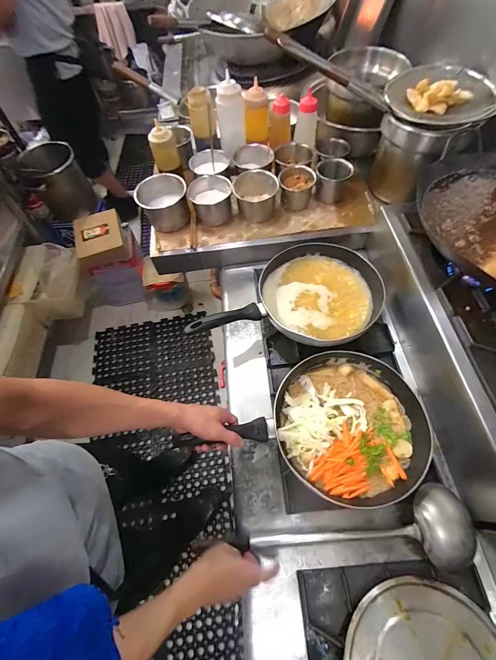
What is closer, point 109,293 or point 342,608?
point 342,608

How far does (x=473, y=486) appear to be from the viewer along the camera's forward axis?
56.7 cm

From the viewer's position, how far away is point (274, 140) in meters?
1.013

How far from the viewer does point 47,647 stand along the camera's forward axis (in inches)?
8.63

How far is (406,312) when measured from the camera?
755 millimetres

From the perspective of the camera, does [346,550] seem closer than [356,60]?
Yes

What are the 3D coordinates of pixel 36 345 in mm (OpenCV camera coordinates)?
(-934, 70, 1320)

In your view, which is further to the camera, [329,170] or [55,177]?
[55,177]

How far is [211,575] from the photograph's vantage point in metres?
0.444

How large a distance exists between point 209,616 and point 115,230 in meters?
1.557

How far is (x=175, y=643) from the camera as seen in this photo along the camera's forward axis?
1019 mm

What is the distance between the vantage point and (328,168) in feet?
2.793

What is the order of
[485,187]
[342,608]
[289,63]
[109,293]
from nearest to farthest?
[342,608] < [485,187] < [289,63] < [109,293]

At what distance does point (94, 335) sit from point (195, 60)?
1527mm

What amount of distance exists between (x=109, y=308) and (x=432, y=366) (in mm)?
1535

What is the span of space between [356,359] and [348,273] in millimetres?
239

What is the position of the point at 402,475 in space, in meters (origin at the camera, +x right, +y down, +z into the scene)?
(0.280, 0.265, 0.543)

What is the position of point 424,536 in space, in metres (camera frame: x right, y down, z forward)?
(0.295, 0.347, 0.501)

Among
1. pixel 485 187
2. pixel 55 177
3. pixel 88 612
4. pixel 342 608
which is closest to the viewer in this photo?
pixel 88 612

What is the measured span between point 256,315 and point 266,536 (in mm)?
427

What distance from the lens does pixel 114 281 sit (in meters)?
1.545

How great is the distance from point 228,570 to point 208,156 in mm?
989

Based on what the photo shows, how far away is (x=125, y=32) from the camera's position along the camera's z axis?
192.1cm
